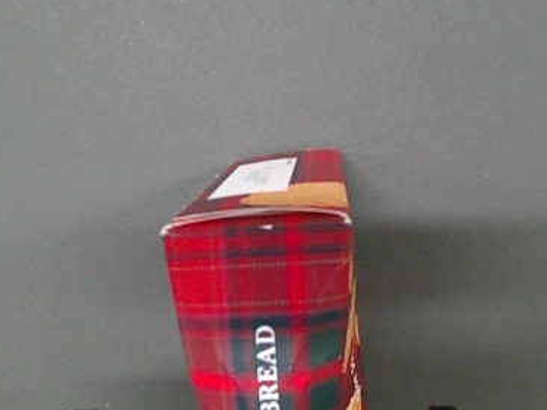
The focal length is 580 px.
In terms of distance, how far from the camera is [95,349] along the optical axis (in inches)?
9.59

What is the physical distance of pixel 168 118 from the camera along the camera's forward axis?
0.224 metres

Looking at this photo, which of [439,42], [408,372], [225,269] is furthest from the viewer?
[408,372]

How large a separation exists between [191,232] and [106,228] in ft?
0.387

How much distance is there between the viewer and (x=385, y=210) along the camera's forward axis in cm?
22.7

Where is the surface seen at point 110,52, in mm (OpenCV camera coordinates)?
(-60, -56, 220)

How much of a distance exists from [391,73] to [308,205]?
0.352 ft

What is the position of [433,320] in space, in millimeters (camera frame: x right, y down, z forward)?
(67, 48, 235)

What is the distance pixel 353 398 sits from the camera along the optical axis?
22.1cm

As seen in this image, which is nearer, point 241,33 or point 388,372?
point 241,33

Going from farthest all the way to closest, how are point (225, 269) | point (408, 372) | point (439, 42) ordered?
point (408, 372)
point (439, 42)
point (225, 269)

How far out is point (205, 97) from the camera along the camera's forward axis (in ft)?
0.726

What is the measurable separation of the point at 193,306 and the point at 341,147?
0.113 metres

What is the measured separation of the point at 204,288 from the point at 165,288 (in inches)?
4.57

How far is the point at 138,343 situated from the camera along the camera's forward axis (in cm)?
24.2

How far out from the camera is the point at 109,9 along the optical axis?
21.7 cm

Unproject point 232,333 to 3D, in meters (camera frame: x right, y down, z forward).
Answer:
(-0.009, 0.028, 0.126)

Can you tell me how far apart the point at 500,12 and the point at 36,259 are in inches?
8.01

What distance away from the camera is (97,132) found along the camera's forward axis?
226 millimetres

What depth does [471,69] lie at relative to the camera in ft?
0.705

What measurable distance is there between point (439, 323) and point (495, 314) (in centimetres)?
2.4

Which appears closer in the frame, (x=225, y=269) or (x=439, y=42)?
(x=225, y=269)
